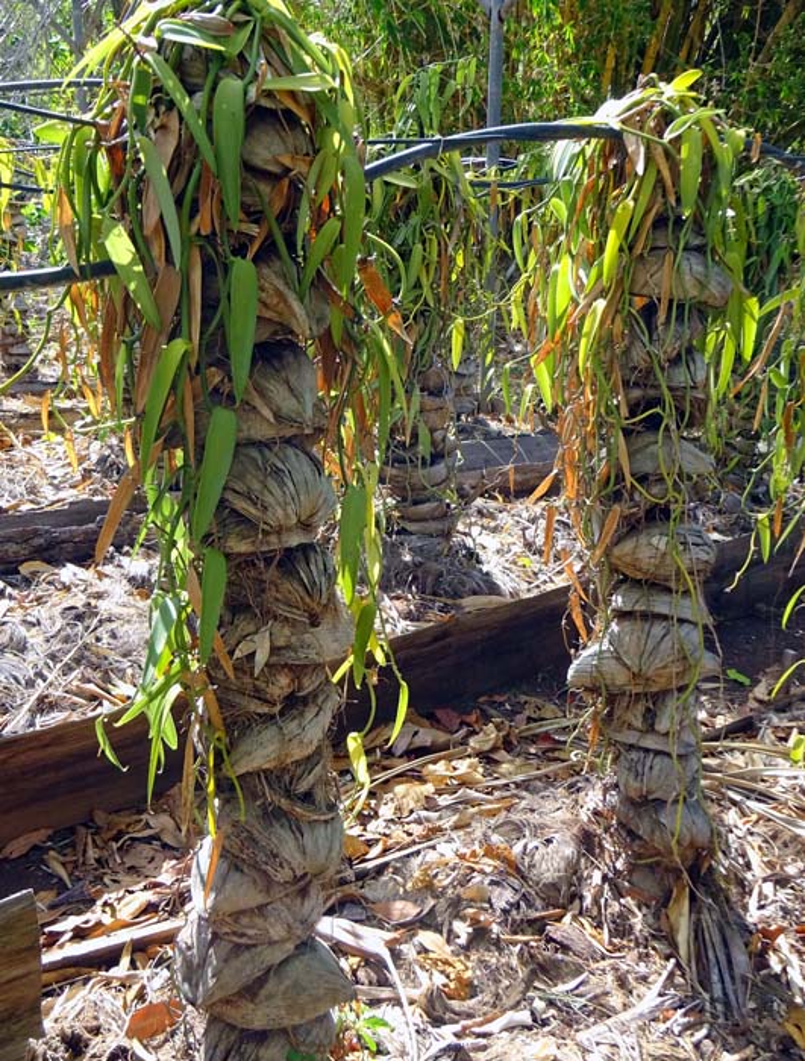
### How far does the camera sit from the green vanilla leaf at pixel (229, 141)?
Around 1.77 m.

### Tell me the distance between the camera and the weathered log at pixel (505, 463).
Around 4.59 m.

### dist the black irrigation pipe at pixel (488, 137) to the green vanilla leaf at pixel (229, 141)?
Around 0.45 m.

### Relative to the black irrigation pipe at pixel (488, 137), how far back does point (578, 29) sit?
Around 3.85 m.

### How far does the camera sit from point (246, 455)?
Around 1.92 m.

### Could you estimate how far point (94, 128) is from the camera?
Around 1.82 m.

